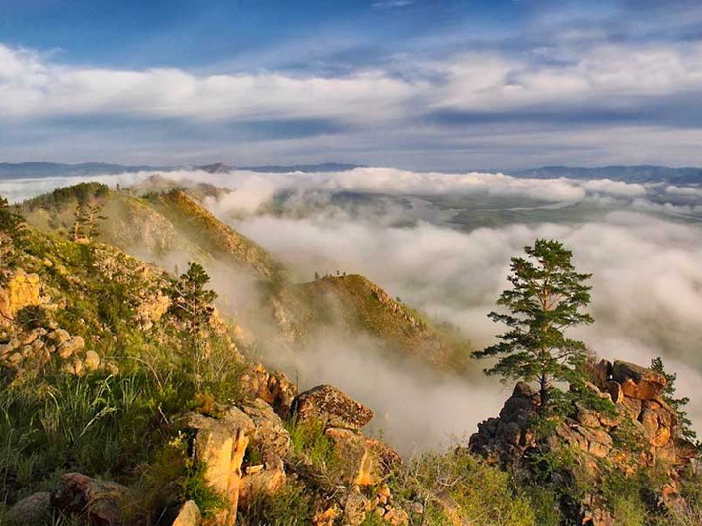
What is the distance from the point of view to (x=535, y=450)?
30.2 m

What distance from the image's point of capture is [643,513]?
89.8 ft

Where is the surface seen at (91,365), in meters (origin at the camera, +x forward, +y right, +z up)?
(8.96, -4.91, -1.95)

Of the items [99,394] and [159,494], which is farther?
[99,394]

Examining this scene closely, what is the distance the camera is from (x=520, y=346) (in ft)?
111

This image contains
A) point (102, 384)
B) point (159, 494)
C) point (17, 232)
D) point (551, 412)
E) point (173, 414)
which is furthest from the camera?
point (17, 232)

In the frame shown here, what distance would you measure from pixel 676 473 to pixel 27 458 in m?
41.7

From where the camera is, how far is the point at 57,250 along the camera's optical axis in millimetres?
54711

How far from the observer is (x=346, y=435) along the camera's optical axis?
26.0 feet

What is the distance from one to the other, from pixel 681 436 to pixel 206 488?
4541 centimetres

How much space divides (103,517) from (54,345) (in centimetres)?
1696

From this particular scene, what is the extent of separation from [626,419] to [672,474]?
4.69 metres

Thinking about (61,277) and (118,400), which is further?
(61,277)

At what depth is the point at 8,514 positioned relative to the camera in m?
4.88

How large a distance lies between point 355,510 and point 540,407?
3086 centimetres

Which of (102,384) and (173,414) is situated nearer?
(173,414)

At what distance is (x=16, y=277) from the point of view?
1379 inches

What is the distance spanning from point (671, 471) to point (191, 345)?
38768 mm

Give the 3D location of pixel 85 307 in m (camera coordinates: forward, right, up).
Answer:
(42.64, -23.92, -4.01)

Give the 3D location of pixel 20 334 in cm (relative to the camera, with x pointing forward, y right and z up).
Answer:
(2579, -1798, -387)

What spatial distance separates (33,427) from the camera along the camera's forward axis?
692cm

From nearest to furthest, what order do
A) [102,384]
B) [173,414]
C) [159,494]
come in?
[159,494] → [173,414] → [102,384]

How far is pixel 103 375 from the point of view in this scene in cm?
802
